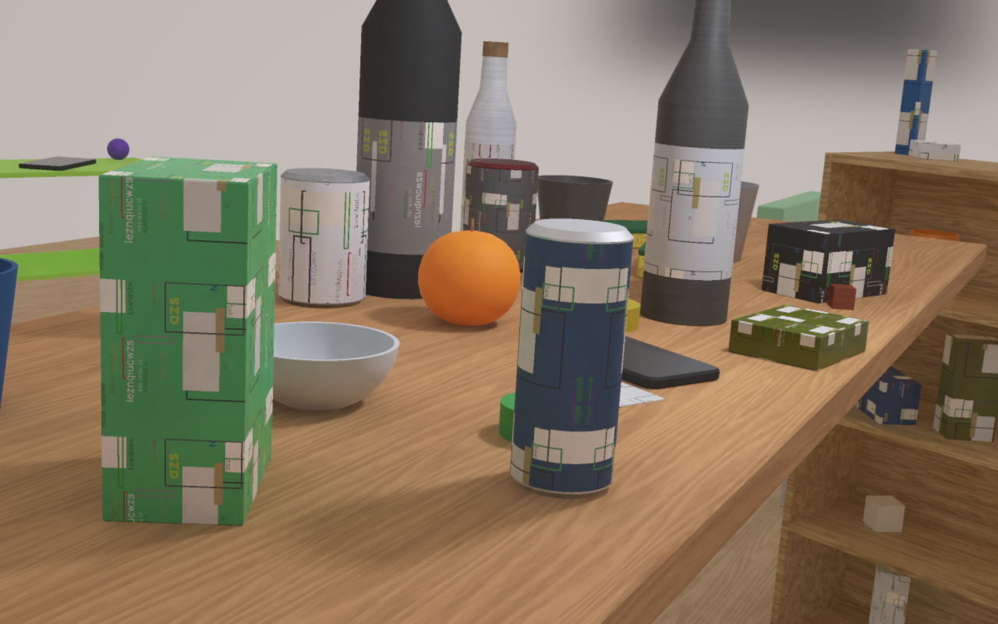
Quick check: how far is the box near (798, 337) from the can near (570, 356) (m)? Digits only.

0.36

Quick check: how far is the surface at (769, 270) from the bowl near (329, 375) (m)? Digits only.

0.63

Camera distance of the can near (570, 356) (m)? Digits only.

0.57

